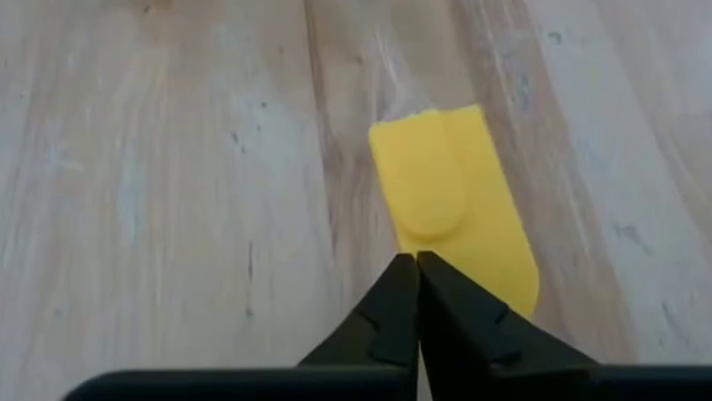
Is the point at <542, 266> or the point at <3, 210> the nearer one? Tell me briefly.
=> Going with the point at <542, 266>.
Is the point at <640, 10> or the point at <538, 210> the nearer one? Tell me briefly.
=> Going with the point at <538, 210>.
From the point at <597, 132>, how far is the point at <198, 255> in centimeters? Tell me briefly.
=> About 11.8 cm, straight-line.
distance from camera to the point at <198, 255> in centimeters? Answer in a sentence.
=> It's 12.6 cm away.
What's the depth to the point at <597, 132> in centimeters? Tell me briefly.
=> Looks like 12.7 cm.
